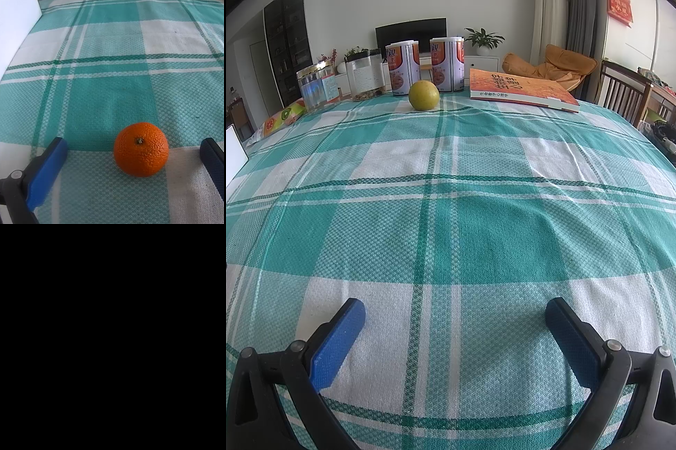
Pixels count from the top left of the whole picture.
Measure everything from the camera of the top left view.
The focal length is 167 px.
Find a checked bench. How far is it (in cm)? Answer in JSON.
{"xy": [188, 44], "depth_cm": 18.4}
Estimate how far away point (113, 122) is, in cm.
12.7
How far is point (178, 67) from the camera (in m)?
0.16
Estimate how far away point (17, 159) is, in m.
0.10
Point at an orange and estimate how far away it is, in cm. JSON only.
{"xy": [141, 149], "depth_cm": 9.0}
